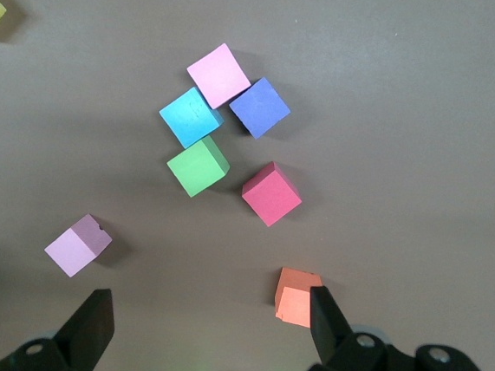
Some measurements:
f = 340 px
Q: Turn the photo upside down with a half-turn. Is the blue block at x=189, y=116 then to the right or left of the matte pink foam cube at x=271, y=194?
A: right
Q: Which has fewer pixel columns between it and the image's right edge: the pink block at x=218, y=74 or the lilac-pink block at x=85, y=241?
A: the pink block
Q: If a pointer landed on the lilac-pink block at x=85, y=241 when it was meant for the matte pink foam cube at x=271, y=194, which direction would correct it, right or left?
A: right
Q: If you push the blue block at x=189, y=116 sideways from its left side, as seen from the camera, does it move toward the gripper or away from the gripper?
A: toward the gripper
